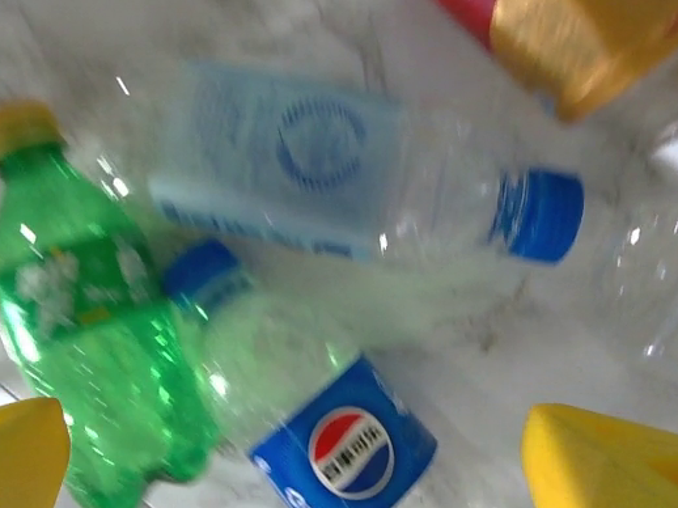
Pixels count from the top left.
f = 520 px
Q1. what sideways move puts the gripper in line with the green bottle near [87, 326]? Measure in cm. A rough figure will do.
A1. It comes to 7 cm left.

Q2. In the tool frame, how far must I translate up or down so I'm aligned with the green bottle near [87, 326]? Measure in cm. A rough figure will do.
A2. It's 3 cm down in the gripper's frame.

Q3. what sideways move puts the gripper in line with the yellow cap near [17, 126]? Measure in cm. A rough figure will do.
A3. It comes to 11 cm left.

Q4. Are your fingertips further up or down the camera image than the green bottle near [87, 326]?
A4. In the camera image, the fingertips appear further down.

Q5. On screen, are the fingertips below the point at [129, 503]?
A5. No.

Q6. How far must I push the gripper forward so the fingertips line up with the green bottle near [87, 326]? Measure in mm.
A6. Something like 77 mm.

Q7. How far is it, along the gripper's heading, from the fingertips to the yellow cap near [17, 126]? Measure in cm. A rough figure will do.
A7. 13 cm forward.

